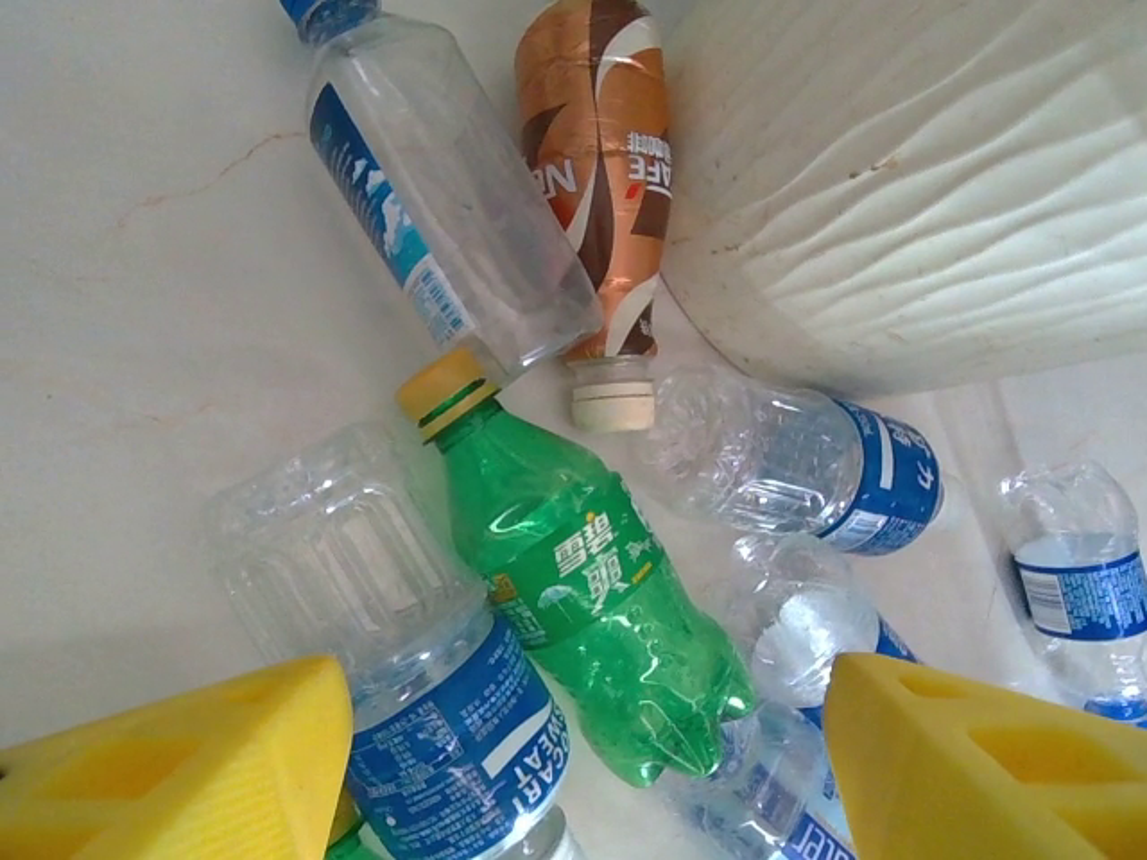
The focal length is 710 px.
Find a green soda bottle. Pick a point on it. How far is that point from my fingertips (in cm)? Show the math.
Where the fingertips would meet: at (586, 691), depth ≈ 9.4 cm
Green soda bottle: at (547, 524), depth ≈ 22.1 cm
Forward = object depth - fingertip depth = 22.1 - 9.4 = 12.7 cm
Right of the fingertips ≈ -1.0 cm
Down from the fingertips ≈ -0.5 cm
Straight-line distance = √(forward² + right² + down²) = √(12.7² + (-1.0)² + (-0.5)²) = 12.7 cm
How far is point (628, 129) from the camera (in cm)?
26.1
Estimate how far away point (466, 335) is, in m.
0.233
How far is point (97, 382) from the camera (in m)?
0.217
